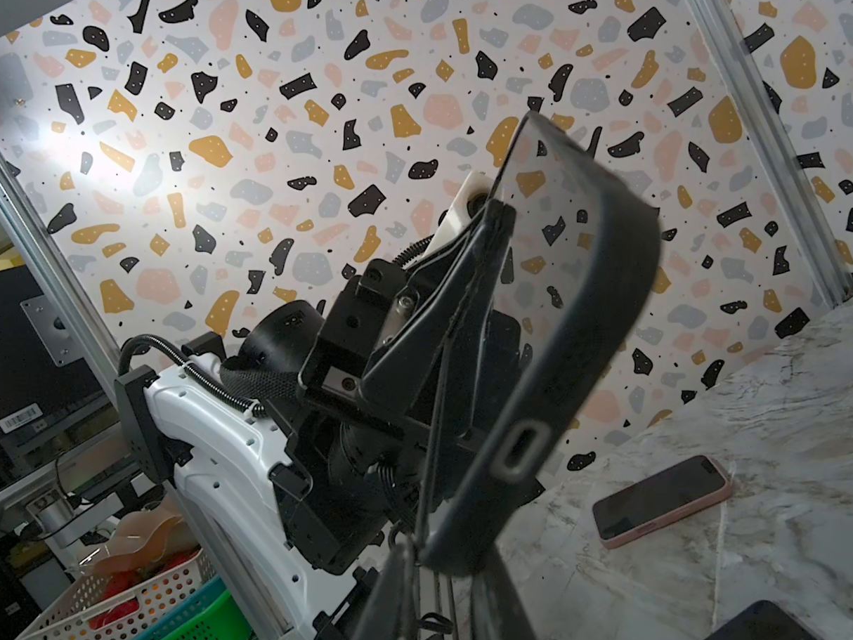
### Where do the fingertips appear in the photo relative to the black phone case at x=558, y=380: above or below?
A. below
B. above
A.

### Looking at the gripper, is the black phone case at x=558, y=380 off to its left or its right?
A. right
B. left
A.

